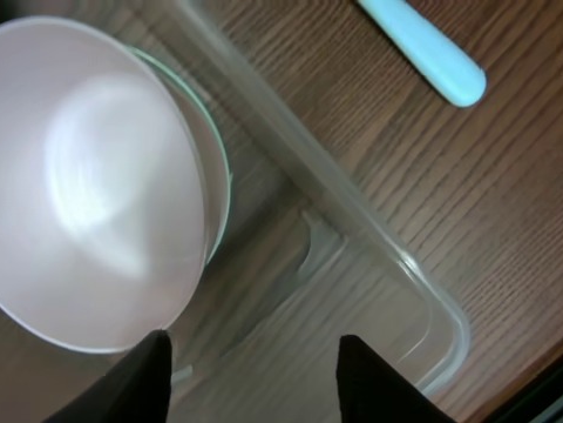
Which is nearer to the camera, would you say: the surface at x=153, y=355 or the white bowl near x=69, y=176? The surface at x=153, y=355.
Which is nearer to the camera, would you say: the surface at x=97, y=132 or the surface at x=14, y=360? The surface at x=97, y=132.
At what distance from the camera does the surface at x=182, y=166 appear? About 18.6 cm.
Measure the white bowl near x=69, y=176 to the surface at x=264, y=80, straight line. About 10.9 cm.
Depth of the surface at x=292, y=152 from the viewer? About 20.8 cm.
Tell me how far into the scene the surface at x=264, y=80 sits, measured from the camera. About 19.7 cm.
